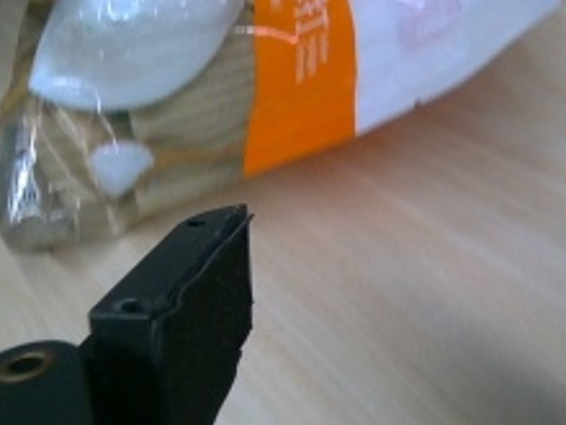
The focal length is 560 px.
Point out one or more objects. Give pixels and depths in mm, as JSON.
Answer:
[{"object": "bag", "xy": [222, 32], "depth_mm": 204}]

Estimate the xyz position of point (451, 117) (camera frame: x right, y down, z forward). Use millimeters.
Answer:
(56, -32, 179)

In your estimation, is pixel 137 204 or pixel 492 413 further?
pixel 137 204

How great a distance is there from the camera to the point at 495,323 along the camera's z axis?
14.4 centimetres

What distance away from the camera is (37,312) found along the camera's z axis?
0.203 m

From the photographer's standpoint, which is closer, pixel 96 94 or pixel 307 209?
pixel 307 209

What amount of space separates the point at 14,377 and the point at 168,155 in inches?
4.93

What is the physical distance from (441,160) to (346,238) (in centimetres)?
3.9

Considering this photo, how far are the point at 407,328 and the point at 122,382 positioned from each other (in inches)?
3.88

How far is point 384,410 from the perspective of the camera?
145 millimetres

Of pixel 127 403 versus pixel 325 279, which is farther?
pixel 325 279

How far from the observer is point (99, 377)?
7.1cm

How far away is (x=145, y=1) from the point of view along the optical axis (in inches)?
8.64

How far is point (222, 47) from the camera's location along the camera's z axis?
0.662ft

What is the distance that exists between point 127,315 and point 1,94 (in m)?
0.239

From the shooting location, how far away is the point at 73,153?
205mm

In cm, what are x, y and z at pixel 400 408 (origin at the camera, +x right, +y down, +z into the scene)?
(3.1, 5.1, 14.4)

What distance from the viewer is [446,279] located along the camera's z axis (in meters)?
0.155
